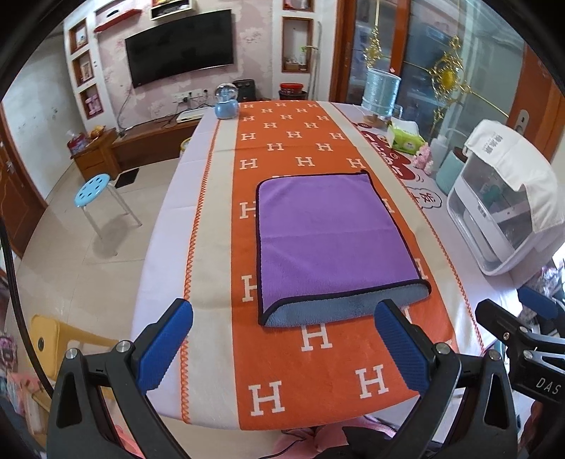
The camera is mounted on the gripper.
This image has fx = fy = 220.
i need the depth for pixel (x=284, y=145)
It's about 61.5 cm away.

i need the depth for pixel (x=311, y=368)
It's about 26.1 cm away.

i need the depth for pixel (x=152, y=182)
It's about 173.0 cm away.

i need the depth for pixel (x=229, y=278)
It's about 34.6 cm away.

i need the depth for pixel (x=451, y=232)
It's about 42.0 cm away.

